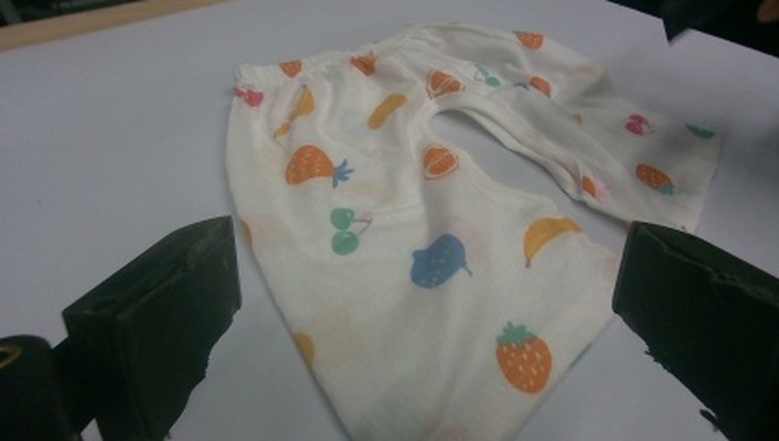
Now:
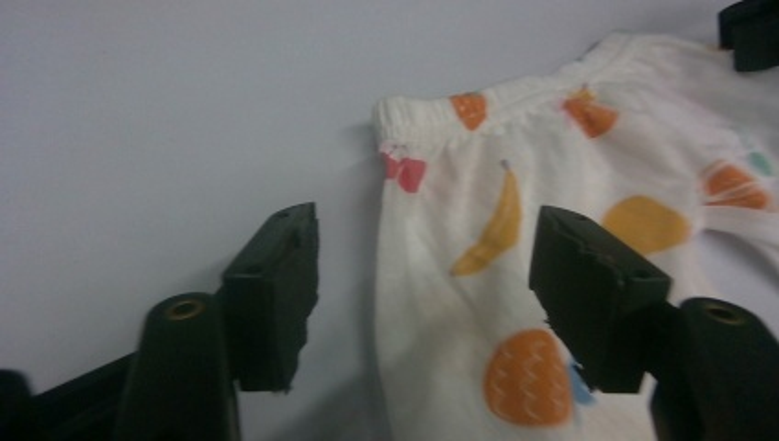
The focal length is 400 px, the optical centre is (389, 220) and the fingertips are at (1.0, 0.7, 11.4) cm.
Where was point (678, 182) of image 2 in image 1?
[408, 84]
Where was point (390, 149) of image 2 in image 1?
[240, 87]
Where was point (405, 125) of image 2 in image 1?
[249, 77]
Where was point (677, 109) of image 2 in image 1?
[423, 54]
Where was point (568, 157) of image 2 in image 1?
[349, 83]
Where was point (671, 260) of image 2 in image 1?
[395, 116]
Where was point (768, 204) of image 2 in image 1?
[461, 87]
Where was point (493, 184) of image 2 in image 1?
[302, 98]
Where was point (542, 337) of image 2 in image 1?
[314, 148]
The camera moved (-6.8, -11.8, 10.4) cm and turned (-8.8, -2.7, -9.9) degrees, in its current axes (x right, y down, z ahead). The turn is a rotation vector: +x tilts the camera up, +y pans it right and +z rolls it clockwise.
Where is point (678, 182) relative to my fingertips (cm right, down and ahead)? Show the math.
In image 1: (408, 84)
Lens distortion: small
Without the rotation = (408, 84) rotated by (8.8, 2.7, 9.9) degrees = (459, 18)
Disparity in x = 459 - 678 = -219 px
Pixels from centre = 459 - 389 = 70 px
Depth = (focal length * move right - pixels from centre * move ahead) / disparity = (400 * (-6.8) - 70 * 10.4) / (-219) = (-2720 - 728) / (-219) = -3448 / (-219) = 15.7 cm
Right of the camera = (x - centre x) * depth / focal length = (678 - 389) * 15.7 / 400 = 11.3 cm
Down from the camera = (y - centre y) * depth / focal length = (182 - 220) * 15.7 / 400 = -1.5 cm
Offset = (right, down, depth) - fingertips = (11.3, -1.5, 15.7) - (1.0, 0.7, 11.4) = (10.3, -2.2, 4.3) cm
Between the fingers? no
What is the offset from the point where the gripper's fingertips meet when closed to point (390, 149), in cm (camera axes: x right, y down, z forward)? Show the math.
In image 1: (240, 87)
Lens distortion: small
Without the rotation = (240, 87) rotated by (8.8, 2.7, 9.9) degrees = (283, -7)
Disparity in y = -7 - 149 = -156 px
Pixels from centre = -7 - 220 = -227 px
Depth = (focal length * move down - pixels from centre * move ahead) / disparity = (400 * (-11.8) - (-227) * 10.4) / (-156) = (-4720 - (-2360.8)) / (-156) = -2359.2 / (-156) = 15.1 cm
Right of the camera = (x - centre x) * depth / focal length = (390 - 389) * 15.1 / 400 = 0.0 cm
Down from the camera = (y - centre y) * depth / focal length = (149 - 220) * 15.1 / 400 = -2.7 cm
Offset = (right, down, depth) - fingertips = (0.0, -2.7, 15.1) - (1.0, 0.7, 11.4) = (-1.0, -3.4, 3.7) cm
Between the fingers? no
